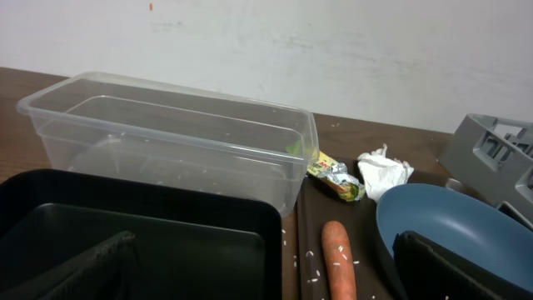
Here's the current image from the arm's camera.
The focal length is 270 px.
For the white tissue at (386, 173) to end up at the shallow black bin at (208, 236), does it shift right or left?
left
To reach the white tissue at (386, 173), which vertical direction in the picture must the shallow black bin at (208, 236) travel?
up
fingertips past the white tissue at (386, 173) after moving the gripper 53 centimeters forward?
yes
